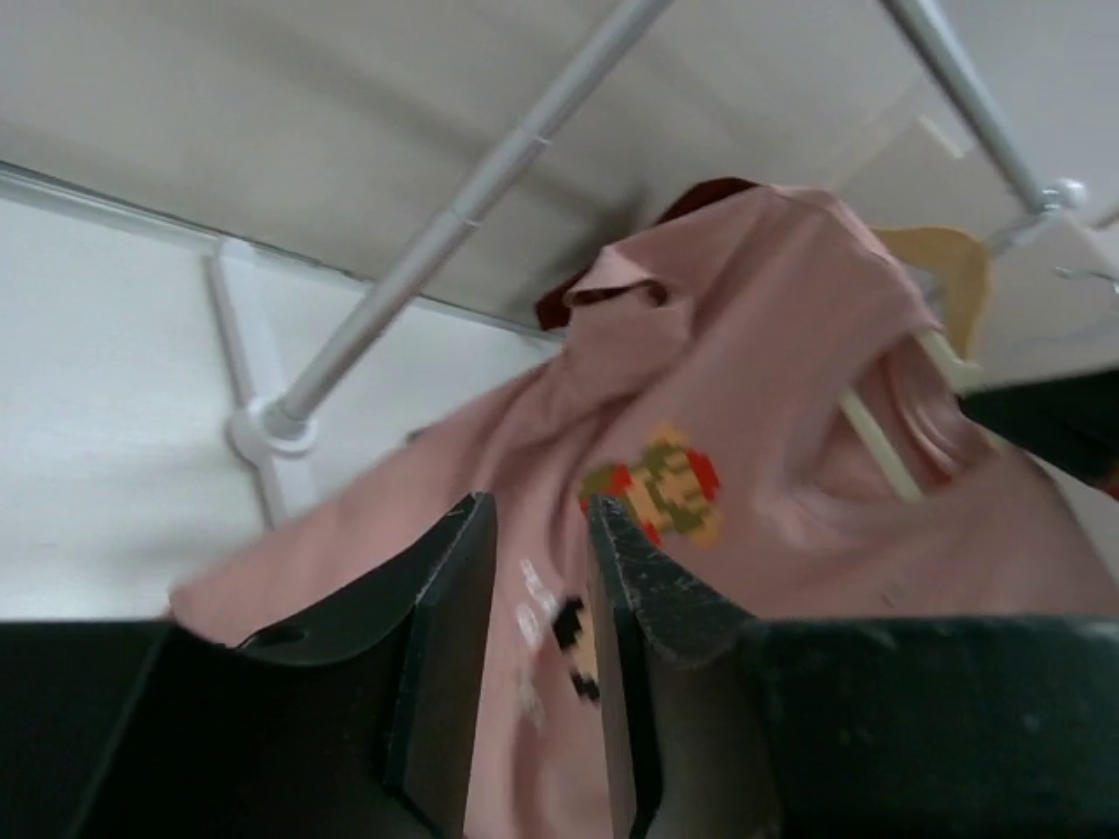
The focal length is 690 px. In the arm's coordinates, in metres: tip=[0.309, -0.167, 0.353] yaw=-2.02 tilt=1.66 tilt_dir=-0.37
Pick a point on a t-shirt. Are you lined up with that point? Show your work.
T-shirt: at (686, 402)
Where the gripper would land if lowered vertically: below the image
Gap right in the image ~ 0.202 m
Gap up in the image ~ 0.261 m
Image right, in the arm's axes = (cos(yaw), sin(yaw)) = (cos(-2.02), sin(-2.02)) = (-0.434, -0.901)
Image up, in the arm's axes = (-sin(yaw), cos(yaw)) = (0.901, -0.434)
Move = gap right * image right + gap up * image up = 0.202 * (-0.434, -0.901) + 0.261 * (0.901, -0.434) = (0.147, -0.295) m
Target = tip + move = (0.309, -0.167) + (0.147, -0.295) = (0.456, -0.462) m
Length of the move = sqrt(0.147**2 + (-0.295)**2) = 0.330 m
Lined up (within 0.02 m)? 0.330 >= 0.02, so no
